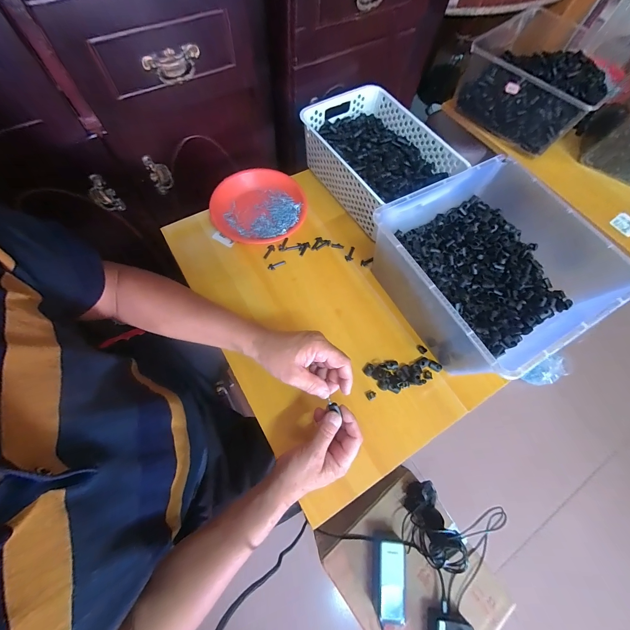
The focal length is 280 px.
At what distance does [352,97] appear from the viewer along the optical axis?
1.949ft

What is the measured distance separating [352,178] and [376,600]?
2.681 ft

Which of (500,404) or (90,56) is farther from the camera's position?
(500,404)

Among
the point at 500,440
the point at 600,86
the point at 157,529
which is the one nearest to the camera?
the point at 157,529

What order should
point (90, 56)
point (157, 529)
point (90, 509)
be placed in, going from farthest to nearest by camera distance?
point (90, 56), point (157, 529), point (90, 509)

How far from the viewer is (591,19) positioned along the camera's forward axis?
1.086 meters

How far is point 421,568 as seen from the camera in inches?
23.27

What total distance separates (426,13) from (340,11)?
0.706 feet

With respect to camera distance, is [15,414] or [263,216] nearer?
[15,414]

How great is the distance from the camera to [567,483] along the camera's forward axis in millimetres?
861

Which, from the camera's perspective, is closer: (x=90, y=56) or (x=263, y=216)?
(x=90, y=56)

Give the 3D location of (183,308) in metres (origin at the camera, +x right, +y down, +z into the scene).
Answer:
(-0.180, -0.009, 0.380)

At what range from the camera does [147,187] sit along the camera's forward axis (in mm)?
595

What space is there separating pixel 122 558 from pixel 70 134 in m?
0.597

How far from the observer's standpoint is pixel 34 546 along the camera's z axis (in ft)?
0.612

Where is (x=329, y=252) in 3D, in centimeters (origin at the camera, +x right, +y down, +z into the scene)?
(2.9, -12.7, 56.6)

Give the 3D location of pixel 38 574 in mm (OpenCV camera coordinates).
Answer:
(-186, 174, 185)

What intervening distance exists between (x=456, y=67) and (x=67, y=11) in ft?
5.142

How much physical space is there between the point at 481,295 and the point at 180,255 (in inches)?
27.78

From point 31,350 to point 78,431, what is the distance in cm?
7.7

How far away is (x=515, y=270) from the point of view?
527 millimetres

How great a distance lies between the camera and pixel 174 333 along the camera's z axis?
395 millimetres

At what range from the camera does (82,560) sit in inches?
8.41
